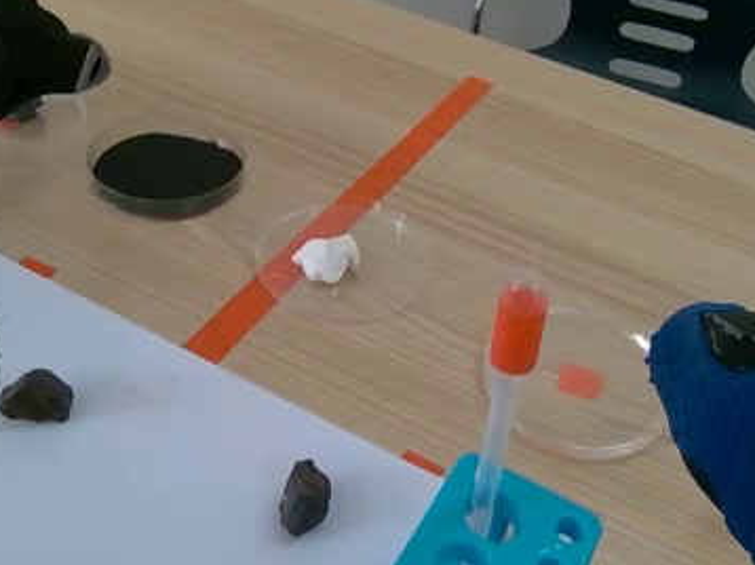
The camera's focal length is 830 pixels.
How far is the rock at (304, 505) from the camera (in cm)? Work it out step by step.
Actual span: about 2.7 cm
Edge pixels: (295, 536), (316, 468)
Span in pixels = sqrt((316 - 295)^2 + (536 - 468)^2) = 71 px
Depth = focal length * actual span / span in pixels = 830 * 2.7 / 71 = 31.6 cm
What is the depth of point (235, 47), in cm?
59.6
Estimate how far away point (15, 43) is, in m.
0.385
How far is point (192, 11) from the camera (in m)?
0.629
